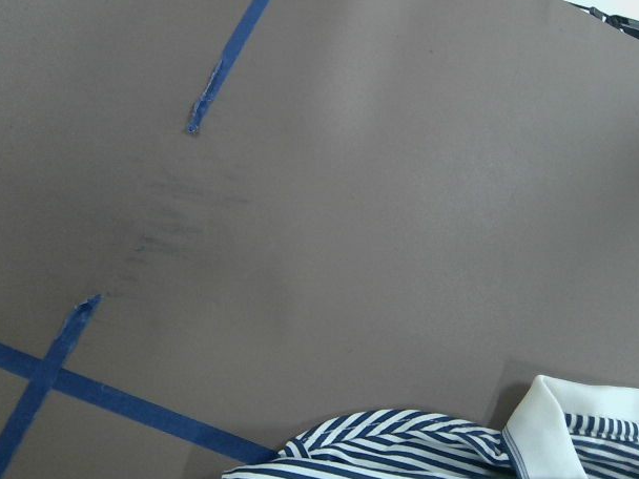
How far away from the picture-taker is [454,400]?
27.3 centimetres

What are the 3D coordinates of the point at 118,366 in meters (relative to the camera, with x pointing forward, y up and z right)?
(0.236, -0.061, -0.097)

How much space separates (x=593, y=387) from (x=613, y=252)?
0.10 metres

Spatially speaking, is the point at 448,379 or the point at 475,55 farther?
the point at 475,55

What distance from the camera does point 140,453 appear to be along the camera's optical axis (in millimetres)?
227

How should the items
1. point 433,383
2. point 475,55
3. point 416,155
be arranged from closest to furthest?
point 433,383
point 416,155
point 475,55

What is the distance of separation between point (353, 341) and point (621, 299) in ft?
0.61

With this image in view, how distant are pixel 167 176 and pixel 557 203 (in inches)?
10.00

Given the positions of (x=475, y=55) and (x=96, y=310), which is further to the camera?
(x=475, y=55)

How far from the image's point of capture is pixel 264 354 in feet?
0.83

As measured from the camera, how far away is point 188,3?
0.31 meters

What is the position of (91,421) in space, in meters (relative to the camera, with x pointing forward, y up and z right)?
(0.226, -0.085, -0.106)

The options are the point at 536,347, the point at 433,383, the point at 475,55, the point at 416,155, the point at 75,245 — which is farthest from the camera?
the point at 475,55

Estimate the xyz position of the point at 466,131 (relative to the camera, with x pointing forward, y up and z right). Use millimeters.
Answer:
(334, 73, 100)

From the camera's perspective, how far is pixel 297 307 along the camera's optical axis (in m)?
0.27

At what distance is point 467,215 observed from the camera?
1.024ft

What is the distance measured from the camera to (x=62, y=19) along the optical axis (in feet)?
0.94

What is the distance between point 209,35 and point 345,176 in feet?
0.41

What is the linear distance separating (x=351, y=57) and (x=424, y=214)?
0.12m

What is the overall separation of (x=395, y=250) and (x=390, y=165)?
0.185 ft

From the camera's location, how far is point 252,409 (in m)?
0.24

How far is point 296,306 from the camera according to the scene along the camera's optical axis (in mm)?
267
